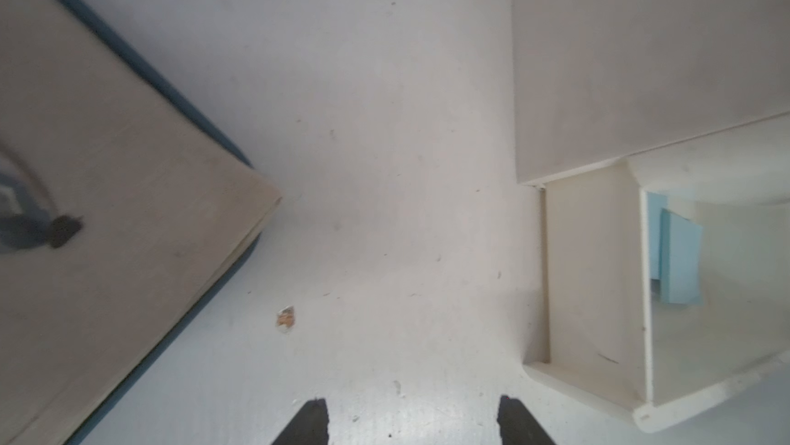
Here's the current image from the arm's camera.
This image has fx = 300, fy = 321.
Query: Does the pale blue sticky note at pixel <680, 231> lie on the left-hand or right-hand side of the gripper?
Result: Going by the photo, right.
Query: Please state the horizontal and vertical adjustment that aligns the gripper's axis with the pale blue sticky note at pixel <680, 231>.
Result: Move the gripper 27.2 cm right and 4.4 cm down.
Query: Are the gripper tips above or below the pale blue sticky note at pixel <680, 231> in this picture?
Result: The gripper tips appear below the pale blue sticky note at pixel <680, 231> in the picture.
